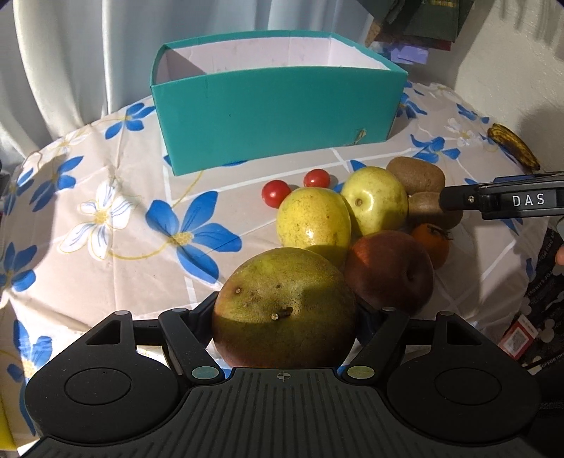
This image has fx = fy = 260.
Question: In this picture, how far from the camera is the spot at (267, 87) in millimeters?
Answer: 221 mm.

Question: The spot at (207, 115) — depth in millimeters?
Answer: 225 mm.

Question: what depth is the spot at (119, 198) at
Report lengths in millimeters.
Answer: 242 mm.

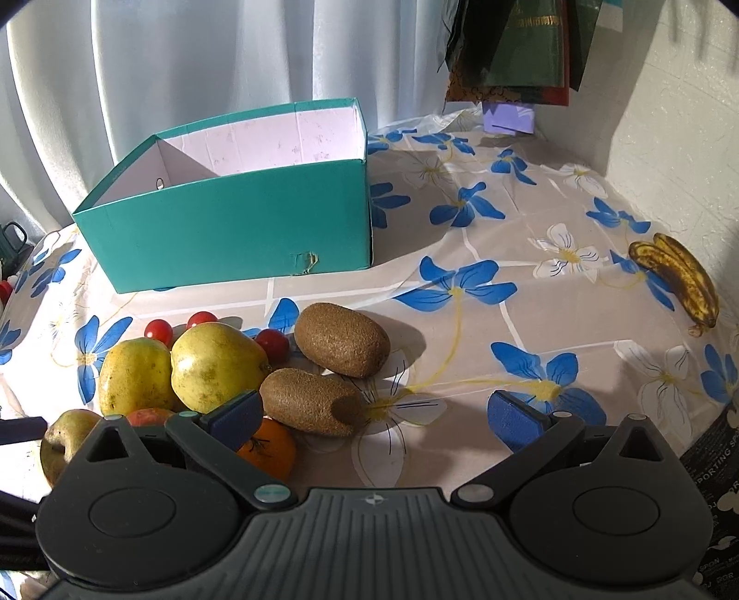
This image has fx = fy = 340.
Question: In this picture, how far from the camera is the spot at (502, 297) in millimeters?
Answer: 287 mm.

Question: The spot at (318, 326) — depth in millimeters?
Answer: 231 mm.

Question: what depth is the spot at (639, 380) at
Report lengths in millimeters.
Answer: 222 mm.

